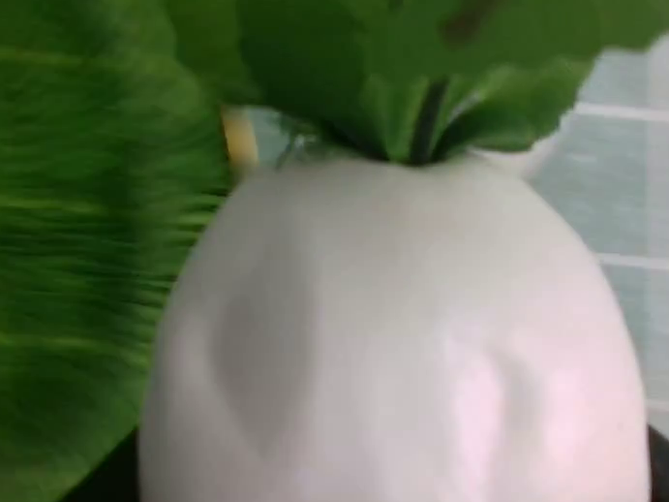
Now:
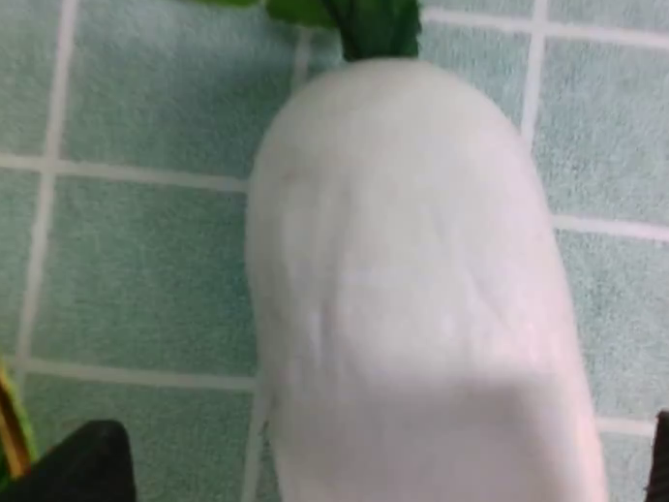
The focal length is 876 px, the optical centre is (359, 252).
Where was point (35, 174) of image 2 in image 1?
out of view
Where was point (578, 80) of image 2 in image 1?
out of view
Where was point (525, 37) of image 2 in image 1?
out of view
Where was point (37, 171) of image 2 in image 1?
out of view
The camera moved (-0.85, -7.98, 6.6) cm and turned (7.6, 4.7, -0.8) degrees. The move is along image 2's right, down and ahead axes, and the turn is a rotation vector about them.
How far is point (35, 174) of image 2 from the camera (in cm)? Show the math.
Match in image 1: out of view, so can't triangulate
Estimated depth ≈ 18.6 cm
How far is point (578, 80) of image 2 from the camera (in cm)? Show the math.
Match in image 1: out of view, so can't triangulate
Estimated depth ≈ 18.7 cm
